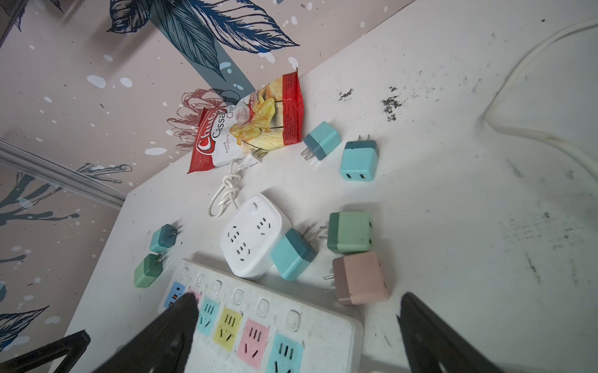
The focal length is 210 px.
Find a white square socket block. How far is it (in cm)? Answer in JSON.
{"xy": [252, 236], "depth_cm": 29.0}
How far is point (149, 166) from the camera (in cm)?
67.7
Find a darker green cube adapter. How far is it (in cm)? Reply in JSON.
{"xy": [148, 272], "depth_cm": 39.5}
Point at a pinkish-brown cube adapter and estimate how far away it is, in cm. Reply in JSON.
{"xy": [358, 277], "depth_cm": 20.1}
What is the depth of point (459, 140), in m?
0.237
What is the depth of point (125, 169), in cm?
67.6
